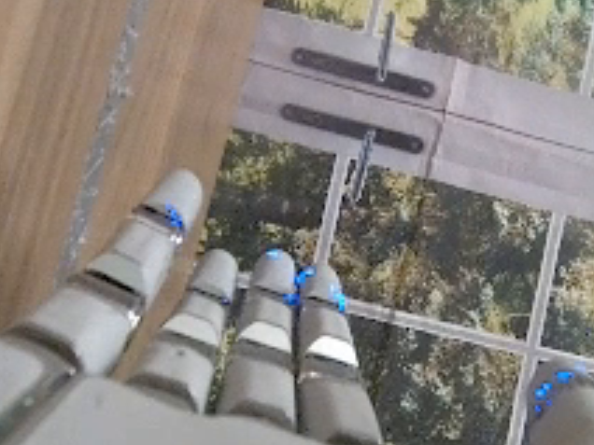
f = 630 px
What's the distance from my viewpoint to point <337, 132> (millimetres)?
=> It's 547 millimetres away.
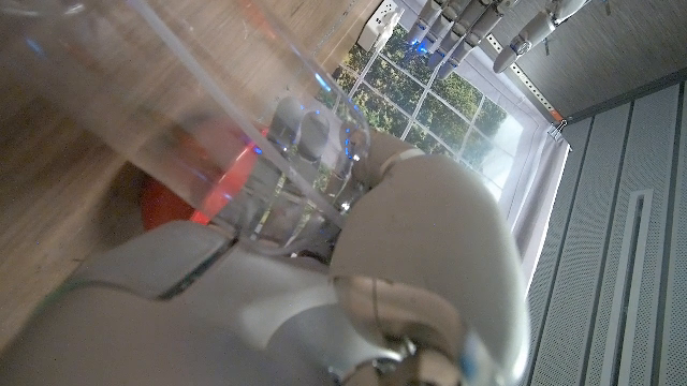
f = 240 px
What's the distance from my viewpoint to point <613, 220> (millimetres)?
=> It's 1292 millimetres away.
